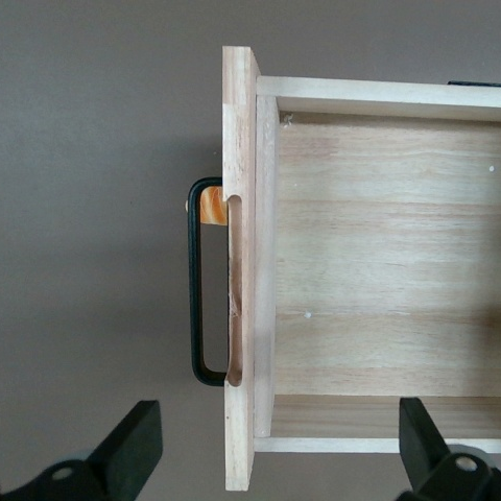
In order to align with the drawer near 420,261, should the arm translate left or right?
Right.
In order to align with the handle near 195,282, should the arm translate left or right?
Left.
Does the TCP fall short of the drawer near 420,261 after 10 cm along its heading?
Yes.
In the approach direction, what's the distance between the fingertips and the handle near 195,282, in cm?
15.4 cm.
